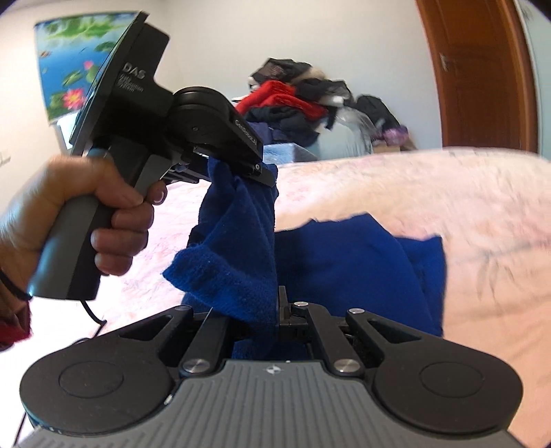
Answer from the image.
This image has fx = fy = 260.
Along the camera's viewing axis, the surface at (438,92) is 159 centimeters out.
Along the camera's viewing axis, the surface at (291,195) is 51 centimeters out.
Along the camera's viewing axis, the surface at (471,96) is 142 centimeters out.
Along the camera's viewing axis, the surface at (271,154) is 95 centimeters out.
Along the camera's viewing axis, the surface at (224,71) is 230 centimeters out.
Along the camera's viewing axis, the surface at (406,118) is 184 centimeters out.
